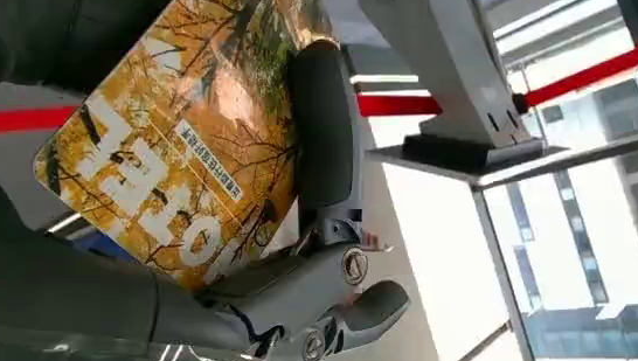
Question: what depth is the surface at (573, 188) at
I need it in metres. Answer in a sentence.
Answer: The surface at (573, 188) is at a depth of 3.417 m.

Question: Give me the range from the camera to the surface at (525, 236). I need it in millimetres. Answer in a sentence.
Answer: The range from the camera to the surface at (525, 236) is 3662 mm.

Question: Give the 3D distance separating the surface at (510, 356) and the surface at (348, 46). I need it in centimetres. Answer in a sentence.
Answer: The segment joining the surface at (510, 356) and the surface at (348, 46) has a length of 228.6 cm.

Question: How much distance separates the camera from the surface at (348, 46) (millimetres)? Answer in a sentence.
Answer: The surface at (348, 46) lies at roughly 3046 mm from the camera.

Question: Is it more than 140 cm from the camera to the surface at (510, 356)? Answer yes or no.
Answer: yes

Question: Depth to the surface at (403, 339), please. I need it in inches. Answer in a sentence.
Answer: Along the camera's viewing axis, the surface at (403, 339) is 118.9 in out.

